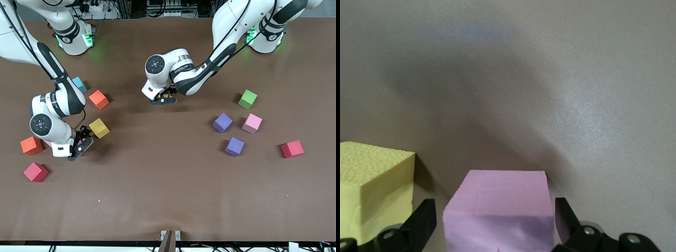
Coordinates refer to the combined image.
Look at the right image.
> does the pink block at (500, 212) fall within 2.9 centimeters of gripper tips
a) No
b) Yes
a
